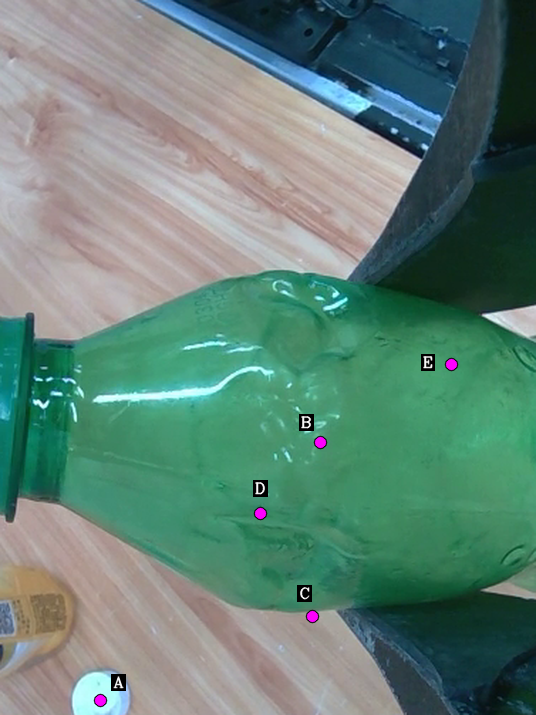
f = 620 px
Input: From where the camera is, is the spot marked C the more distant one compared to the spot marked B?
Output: yep
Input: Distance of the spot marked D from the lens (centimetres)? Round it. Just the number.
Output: 9
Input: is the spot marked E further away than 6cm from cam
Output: yep
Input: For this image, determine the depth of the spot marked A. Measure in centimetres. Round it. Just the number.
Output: 31
